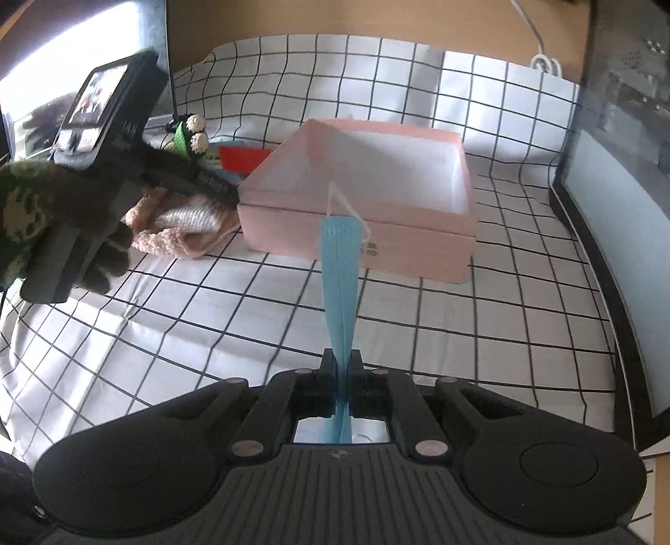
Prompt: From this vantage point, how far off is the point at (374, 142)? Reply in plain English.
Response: 36.4 cm.

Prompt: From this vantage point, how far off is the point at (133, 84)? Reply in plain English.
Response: 14.0 cm.

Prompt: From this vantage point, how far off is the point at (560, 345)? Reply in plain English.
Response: 21.1 cm.

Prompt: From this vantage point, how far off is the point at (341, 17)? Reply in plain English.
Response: 29.7 cm.

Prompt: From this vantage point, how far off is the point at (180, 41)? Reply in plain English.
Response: 36.8 cm.

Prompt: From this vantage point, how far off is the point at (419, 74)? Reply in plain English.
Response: 31.8 cm.

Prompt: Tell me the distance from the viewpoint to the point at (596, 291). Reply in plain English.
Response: Estimated at 24.2 cm.

